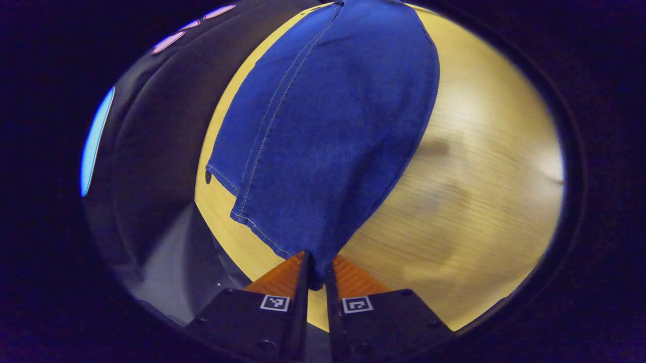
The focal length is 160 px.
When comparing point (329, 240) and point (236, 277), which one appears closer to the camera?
point (329, 240)

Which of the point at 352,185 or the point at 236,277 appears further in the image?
the point at 236,277

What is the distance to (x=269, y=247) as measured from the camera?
204 millimetres

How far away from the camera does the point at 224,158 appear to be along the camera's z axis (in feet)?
0.886

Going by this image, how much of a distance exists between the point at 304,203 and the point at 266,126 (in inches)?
5.01

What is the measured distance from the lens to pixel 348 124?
0.455ft

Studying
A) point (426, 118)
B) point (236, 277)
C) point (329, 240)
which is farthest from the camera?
point (236, 277)

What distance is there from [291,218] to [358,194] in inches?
2.98

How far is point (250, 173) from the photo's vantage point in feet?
0.667

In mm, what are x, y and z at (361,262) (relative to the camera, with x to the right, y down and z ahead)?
(38, 87, 138)

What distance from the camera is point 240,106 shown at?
25.5 cm

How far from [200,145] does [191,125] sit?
0.089 meters

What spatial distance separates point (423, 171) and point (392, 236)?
0.068 metres

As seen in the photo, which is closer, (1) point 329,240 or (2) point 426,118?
(2) point 426,118

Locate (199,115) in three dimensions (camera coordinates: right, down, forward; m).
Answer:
(-0.377, -0.238, 0.339)

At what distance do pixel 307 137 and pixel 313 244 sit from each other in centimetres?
12.2

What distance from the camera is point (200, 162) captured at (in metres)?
0.406

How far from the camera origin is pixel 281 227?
0.173m

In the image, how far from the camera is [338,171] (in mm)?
140

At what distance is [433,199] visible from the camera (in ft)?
0.357

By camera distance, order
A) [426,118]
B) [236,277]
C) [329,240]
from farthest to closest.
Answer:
[236,277]
[329,240]
[426,118]

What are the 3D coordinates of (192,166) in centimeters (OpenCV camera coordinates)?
(-42.5, -6.6, 39.3)

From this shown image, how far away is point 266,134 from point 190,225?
0.476 metres
